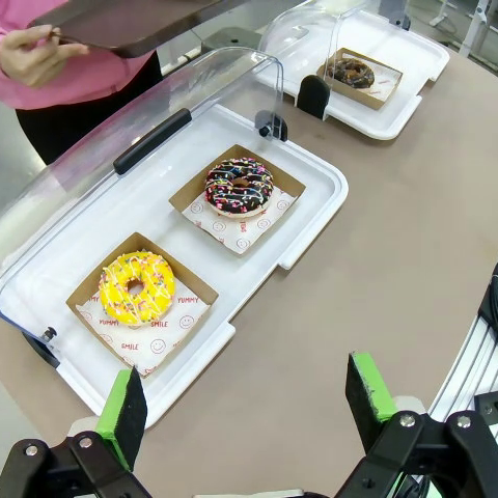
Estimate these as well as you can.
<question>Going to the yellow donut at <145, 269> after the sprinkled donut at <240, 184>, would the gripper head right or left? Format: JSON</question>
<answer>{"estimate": "left"}</answer>
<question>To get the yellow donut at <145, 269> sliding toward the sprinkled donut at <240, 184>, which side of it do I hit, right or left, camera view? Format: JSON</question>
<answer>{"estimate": "left"}</answer>
